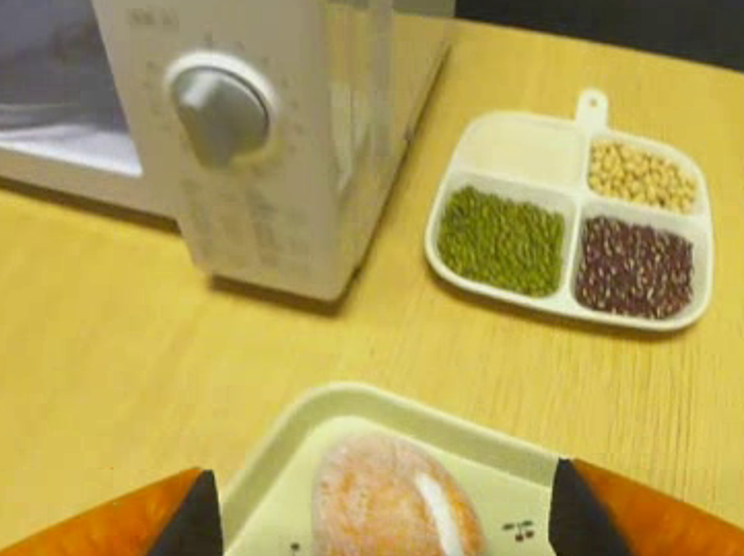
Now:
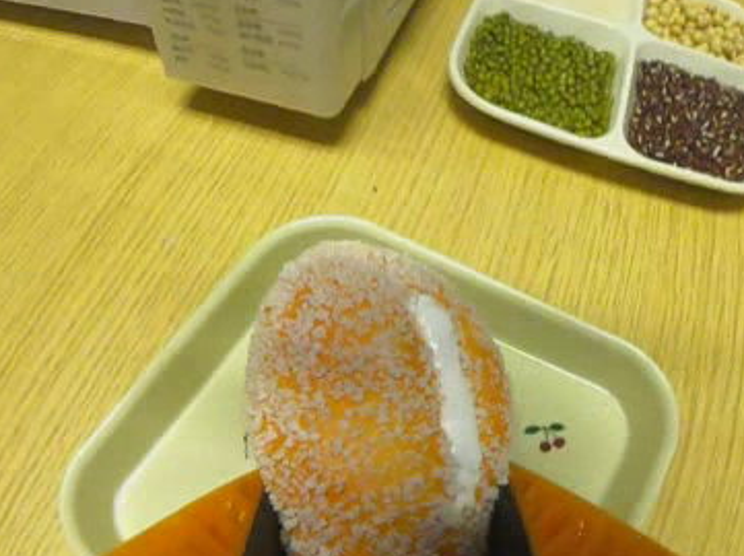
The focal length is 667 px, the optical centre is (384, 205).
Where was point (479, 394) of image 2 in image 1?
[462, 529]
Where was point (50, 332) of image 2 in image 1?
[126, 479]
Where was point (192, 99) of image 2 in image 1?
[214, 282]
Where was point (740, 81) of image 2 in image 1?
[672, 225]
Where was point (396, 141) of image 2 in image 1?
[386, 309]
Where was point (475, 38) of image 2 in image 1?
[445, 214]
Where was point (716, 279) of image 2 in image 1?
[653, 399]
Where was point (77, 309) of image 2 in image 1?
[145, 460]
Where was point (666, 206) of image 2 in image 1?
[610, 344]
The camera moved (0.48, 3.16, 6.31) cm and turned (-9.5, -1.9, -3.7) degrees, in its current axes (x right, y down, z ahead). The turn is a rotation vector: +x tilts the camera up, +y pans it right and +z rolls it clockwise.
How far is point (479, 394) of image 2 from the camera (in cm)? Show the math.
In image 1: (462, 529)
Lens distortion: too large to triangulate
Depth by eye ≈ 12.3 cm
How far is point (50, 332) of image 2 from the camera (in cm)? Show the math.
In image 1: (126, 479)
Lens distortion: too large to triangulate
Depth by eye ≈ 19.3 cm
